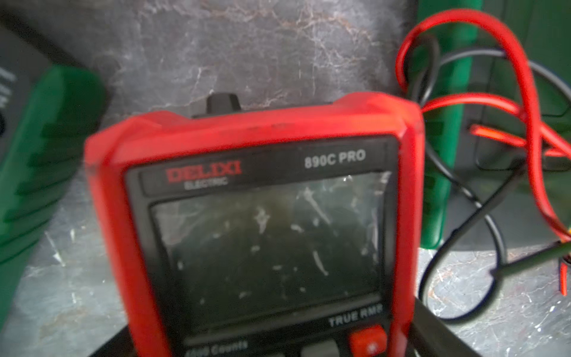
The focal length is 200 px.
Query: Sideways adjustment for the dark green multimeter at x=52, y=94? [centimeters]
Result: 6.7 cm to the left
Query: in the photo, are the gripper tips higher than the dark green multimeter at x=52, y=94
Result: no
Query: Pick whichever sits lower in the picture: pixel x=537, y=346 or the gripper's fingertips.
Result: pixel x=537, y=346
